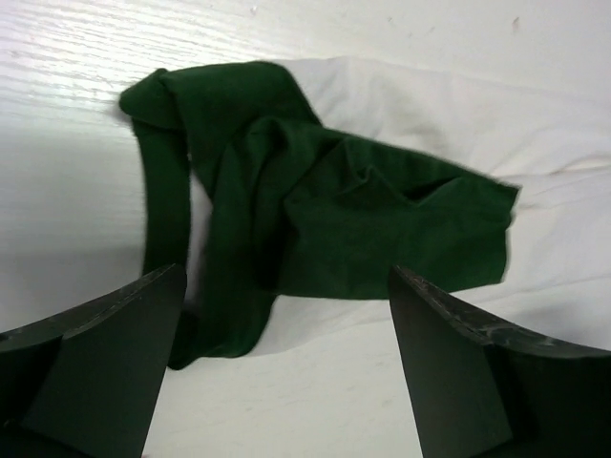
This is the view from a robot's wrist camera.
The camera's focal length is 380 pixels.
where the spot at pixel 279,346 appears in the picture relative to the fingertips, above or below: below
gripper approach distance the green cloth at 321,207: 0.069 m
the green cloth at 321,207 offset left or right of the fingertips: 0.018 m to the right
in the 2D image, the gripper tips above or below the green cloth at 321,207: below
